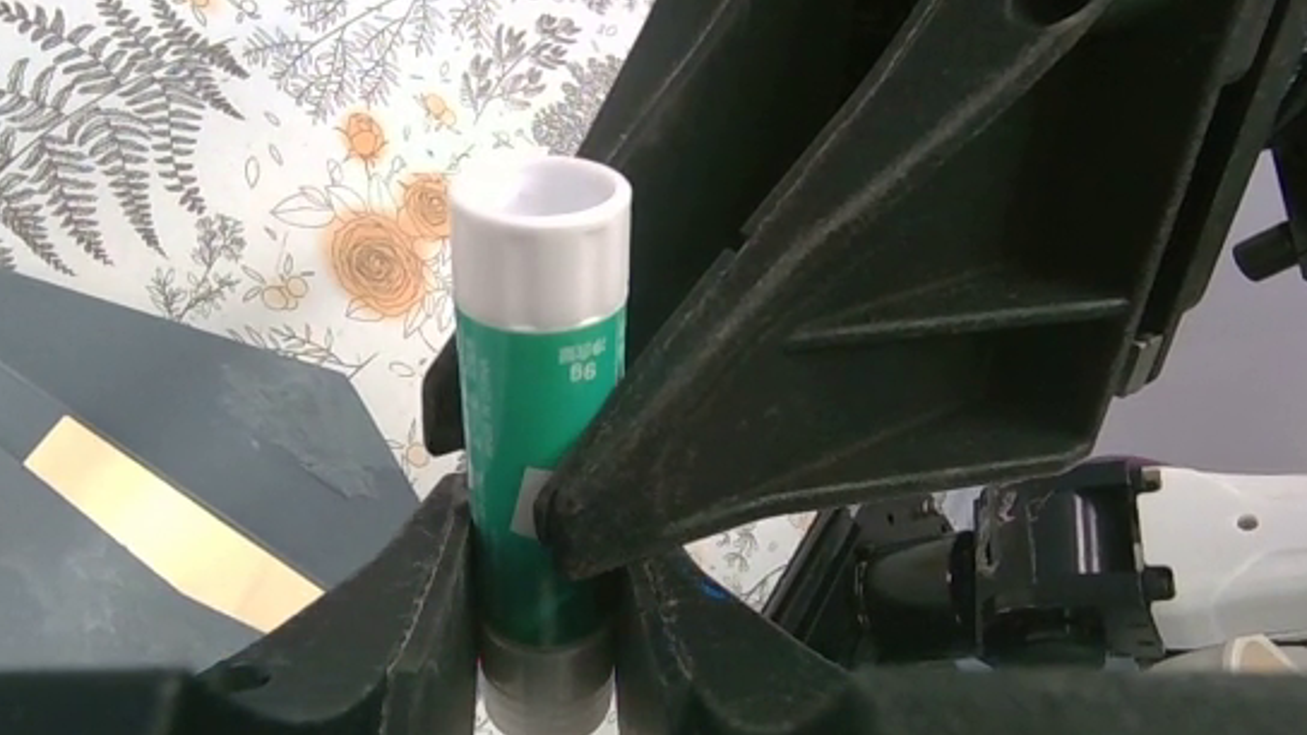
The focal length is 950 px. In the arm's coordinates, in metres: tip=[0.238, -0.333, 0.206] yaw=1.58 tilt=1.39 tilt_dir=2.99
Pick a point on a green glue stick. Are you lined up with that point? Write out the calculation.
Green glue stick: at (541, 226)
Spot straight below the gripper: (549, 506)
Gap right in the picture ≈ -0.043 m
Gap up in the picture ≈ 0.005 m
Picture right, in the arm's axes = (cos(yaw), sin(yaw)) = (cos(1.58), sin(1.58)) = (-0.009, 1.000)
Picture up, in the arm's axes = (-sin(yaw), cos(yaw)) = (-1.000, -0.009)
Move = gap right × picture right + gap up × picture up = -0.043 × (-0.009, 1.000) + 0.005 × (-1.000, -0.009) = (-0.005, -0.043) m
New position = tip + move = (0.238, -0.333) + (-0.005, -0.043) = (0.233, -0.376) m
Length of the move = √((-0.005)² + (-0.043)²) = 0.043 m
Lined up (within 0.02 m)? 0.043 ≥ 0.02, so no
